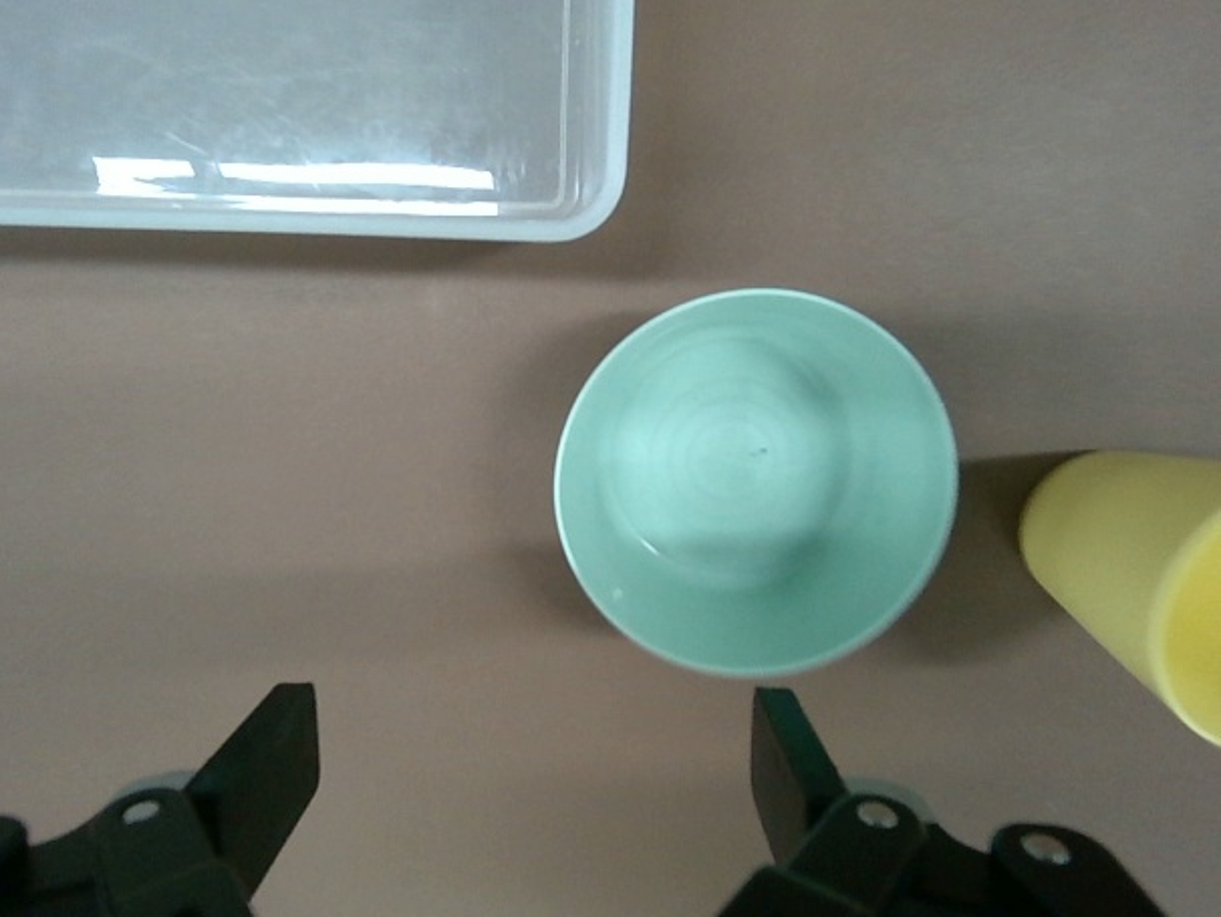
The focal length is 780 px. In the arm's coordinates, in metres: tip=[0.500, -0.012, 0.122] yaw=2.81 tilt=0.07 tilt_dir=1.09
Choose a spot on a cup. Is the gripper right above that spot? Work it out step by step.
Cup: at (1143, 575)
Where the gripper would land: (558, 557)
Error right in the image ≈ 0.163 m
Error up in the image ≈ 0.014 m, after correcting for the viewing angle (in raw pixels, the point is below the landing spot)
Image right, in the arm's axes = (cos(yaw), sin(yaw)) = (cos(2.81), sin(2.81)) = (-0.946, 0.326)
Image up, in the arm's axes = (-sin(yaw), cos(yaw)) = (-0.326, -0.946)
Move = error right × image right + error up × image up = 0.163 × (-0.946, 0.326) + 0.014 × (-0.326, -0.946) = (-0.159, 0.040) m
Goal = tip + move = (0.500, -0.012) + (-0.159, 0.040) = (0.341, 0.028) m
Distance to move = √((-0.159)² + 0.040²) = 0.164 m
Lined up (within 0.02 m)? 0.164 ≥ 0.02, so no
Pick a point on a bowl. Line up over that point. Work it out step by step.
Bowl: at (754, 478)
Where the gripper would land: (558, 557)
Error right in the image ≈ 0.072 m
Error up in the image ≈ 0.028 m
Image right, in the arm's axes = (cos(yaw), sin(yaw)) = (cos(2.81), sin(2.81)) = (-0.946, 0.326)
Image up, in the arm's axes = (-sin(yaw), cos(yaw)) = (-0.326, -0.946)
Move = error right × image right + error up × image up = 0.072 × (-0.946, 0.326) + 0.028 × (-0.326, -0.946) = (-0.077, -0.003) m
Goal = tip + move = (0.500, -0.012) + (-0.077, -0.003) = (0.423, -0.015) m
Distance to move = √((-0.077)² + (-0.003)²) = 0.077 m
Lined up to begin with (within 0.02 m)? 0.077 ≥ 0.02, so no
